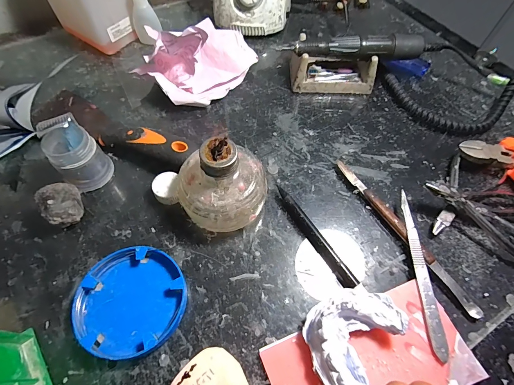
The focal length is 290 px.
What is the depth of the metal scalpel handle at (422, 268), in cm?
24.0
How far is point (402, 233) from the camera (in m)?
0.257
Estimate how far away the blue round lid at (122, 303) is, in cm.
22.3
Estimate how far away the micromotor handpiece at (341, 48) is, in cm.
33.0
